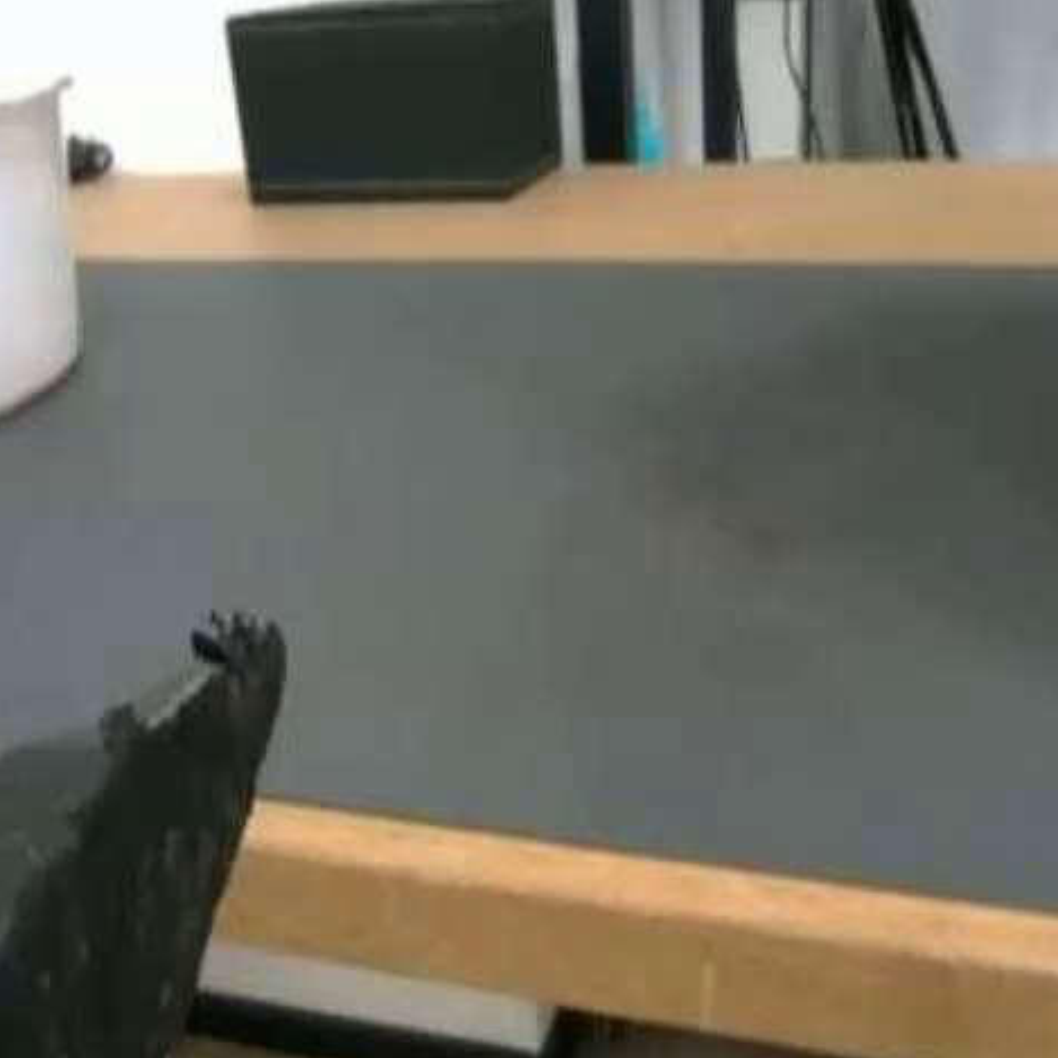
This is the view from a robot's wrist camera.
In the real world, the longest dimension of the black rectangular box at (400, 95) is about 0.22 m.
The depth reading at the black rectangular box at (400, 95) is 0.75 m.
